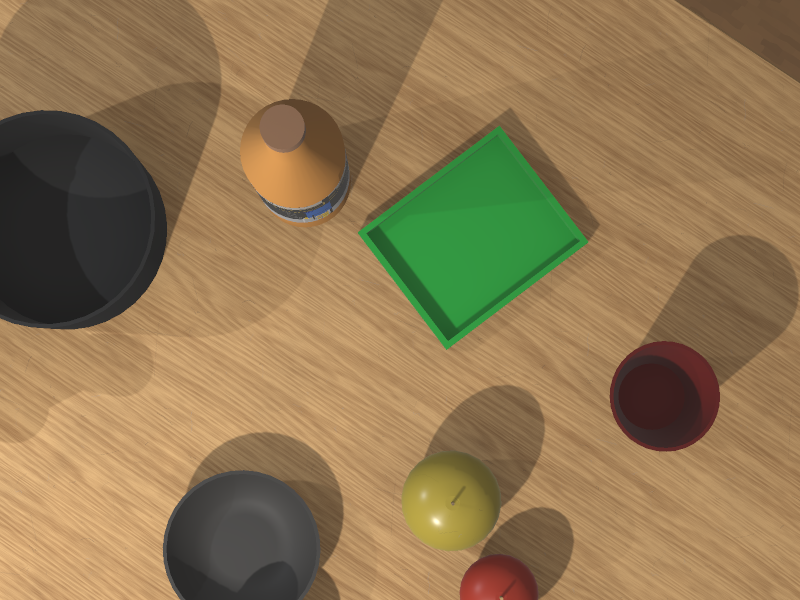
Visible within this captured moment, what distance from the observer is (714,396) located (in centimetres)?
142.5

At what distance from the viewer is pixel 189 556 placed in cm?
148.1

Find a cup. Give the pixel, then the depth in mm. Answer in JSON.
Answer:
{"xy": [664, 396], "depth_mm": 1496}

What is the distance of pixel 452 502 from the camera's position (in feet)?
4.630

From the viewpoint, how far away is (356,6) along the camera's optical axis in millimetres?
1518

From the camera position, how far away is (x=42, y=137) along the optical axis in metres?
1.506

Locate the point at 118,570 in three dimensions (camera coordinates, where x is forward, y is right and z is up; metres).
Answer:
(1.492, -0.231, -0.222)

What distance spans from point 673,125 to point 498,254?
182 mm

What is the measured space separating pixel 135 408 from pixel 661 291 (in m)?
0.445

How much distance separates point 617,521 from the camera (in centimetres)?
149.4

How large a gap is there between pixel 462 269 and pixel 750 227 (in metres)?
0.241

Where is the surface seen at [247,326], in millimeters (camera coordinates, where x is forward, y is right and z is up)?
(1503, -126, -22)

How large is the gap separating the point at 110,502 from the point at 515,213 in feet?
1.344

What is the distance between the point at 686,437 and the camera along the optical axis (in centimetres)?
143.5

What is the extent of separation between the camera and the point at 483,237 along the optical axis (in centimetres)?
150.4

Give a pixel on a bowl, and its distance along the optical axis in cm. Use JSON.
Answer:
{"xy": [241, 540], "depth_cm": 148.9}
